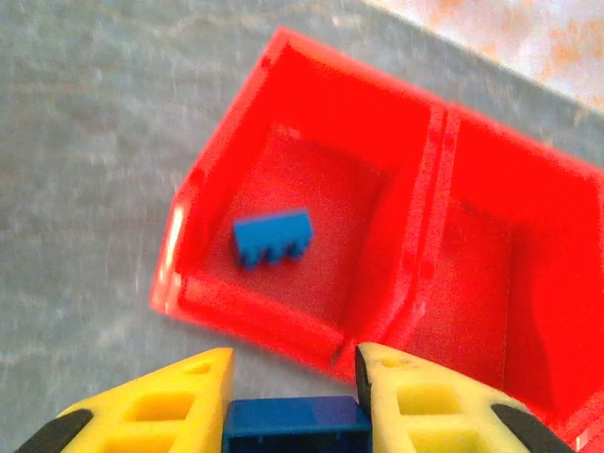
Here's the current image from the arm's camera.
Operator: Please tell me the depth of pixel (106, 436) as seen from the camera. [cm] Leave out the unit.
Robot: 6
Operator: Is pixel (499, 350) nearer to the camera than the blue lego at (297, 426), or the other way round?
Robot: blue lego at (297, 426)
Operator: How far off is pixel (456, 356) from whoever took this picture, in cm? Leave out the unit.
Robot: 25
